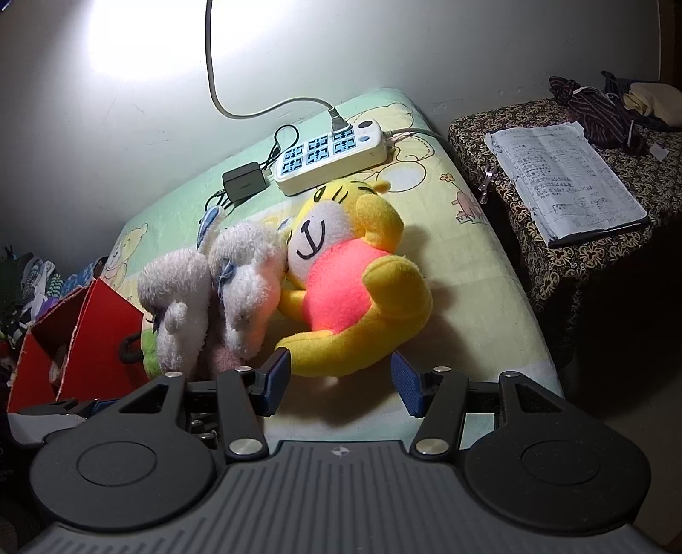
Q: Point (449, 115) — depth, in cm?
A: About 63.3 cm.
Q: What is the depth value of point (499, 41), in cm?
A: About 48.6 cm.
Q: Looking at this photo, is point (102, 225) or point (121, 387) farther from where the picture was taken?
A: Point (102, 225).
